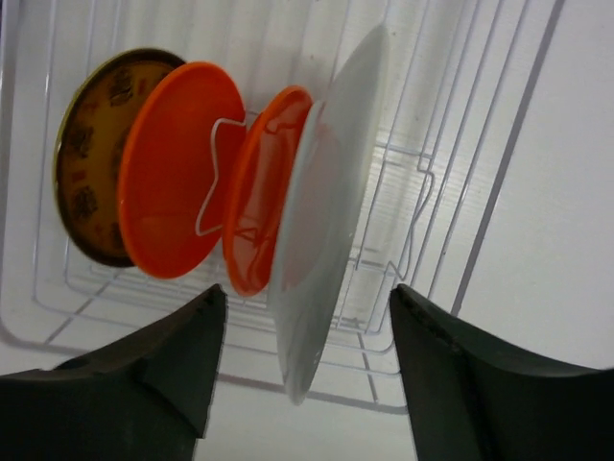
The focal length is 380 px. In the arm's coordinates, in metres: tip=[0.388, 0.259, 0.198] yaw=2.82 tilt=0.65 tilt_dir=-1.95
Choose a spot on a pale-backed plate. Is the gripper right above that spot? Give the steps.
Pale-backed plate: at (321, 221)
Spot straight below the gripper: (303, 285)
Error right in the picture ≈ 0.007 m
Error up in the picture ≈ 0.026 m
Picture right, in the arm's axes = (cos(yaw), sin(yaw)) = (cos(2.82), sin(2.82)) = (-0.949, 0.316)
Picture up, in the arm's axes = (-sin(yaw), cos(yaw)) = (-0.316, -0.949)
Move = error right × picture right + error up × picture up = 0.007 × (-0.949, 0.316) + 0.026 × (-0.316, -0.949) = (-0.015, -0.022) m
New position = tip + move = (0.388, 0.259) + (-0.015, -0.022) = (0.373, 0.237) m
Length of the move = √((-0.015)² + (-0.022)²) = 0.027 m
Lined up (within 0.02 m)? 0.027 ≥ 0.02, so no
